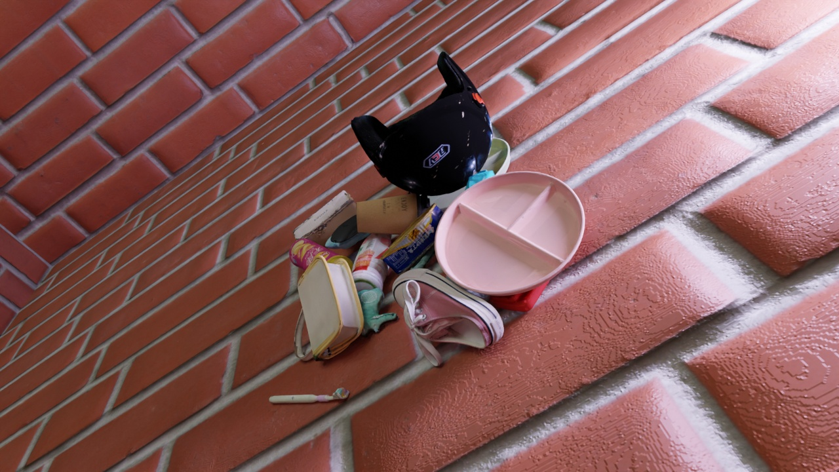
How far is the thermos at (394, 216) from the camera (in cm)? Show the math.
Edge pixels: (356, 221), (424, 211)
Physical size parallel to the image plane ≈ 13.6 cm
Size in the image = √((424 − 356)² + (221 − 211)²) = 69 px
Focal length ≈ 600 px
Distance from the camera = focal length × physical size / size in the image = 600 × 13.6 / 69 = 118.3 cm
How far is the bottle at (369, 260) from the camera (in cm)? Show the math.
Edge pixels: (373, 234), (368, 290)
Physical size parallel to the image plane ≈ 10.9 cm
Size in the image = √((373 − 368)² + (290 − 234)²) = 56 px
Distance from the camera = focal length × physical size / size in the image = 600 × 10.9 / 56 = 116.8 cm
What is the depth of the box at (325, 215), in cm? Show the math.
Edge pixels: (296, 239), (350, 195)
Physical size parallel to the image plane ≈ 16.8 cm
Size in the image = √((350 − 296)² + (239 − 195)²) = 70 px
Distance from the camera = focal length × physical size / size in the image = 600 × 16.8 / 70 = 144.0 cm
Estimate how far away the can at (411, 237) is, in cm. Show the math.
Edge pixels: (388, 266), (442, 212)
Physical size parallel to the image plane ≈ 14.4 cm
Size in the image = √((442 − 388)² + (266 − 212)²) = 76 px
Distance from the camera = focal length × physical size / size in the image = 600 × 14.4 / 76 = 113.7 cm
